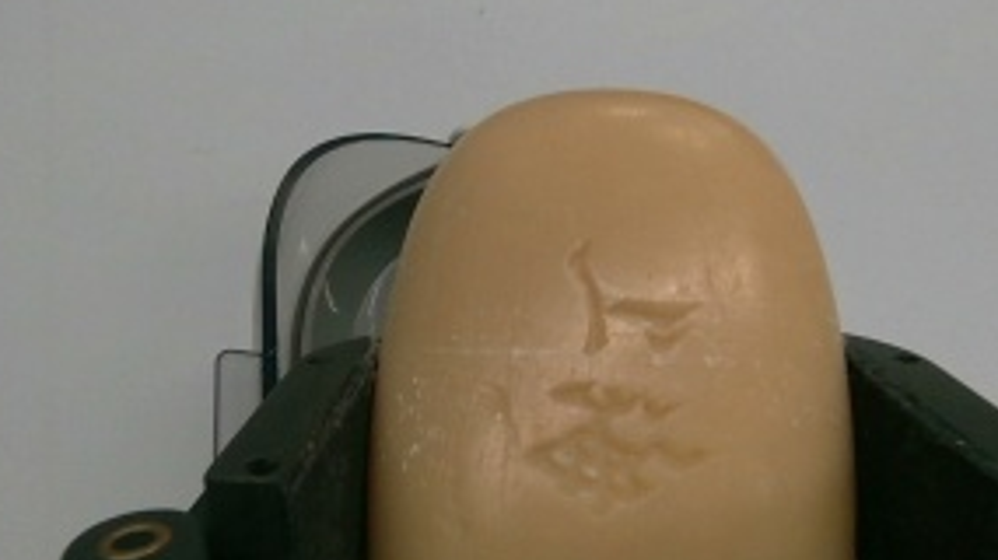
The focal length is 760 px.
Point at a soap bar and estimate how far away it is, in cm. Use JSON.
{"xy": [611, 484], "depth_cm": 7.6}
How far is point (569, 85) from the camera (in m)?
0.227
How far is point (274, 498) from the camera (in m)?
0.066
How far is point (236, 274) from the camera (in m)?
0.188
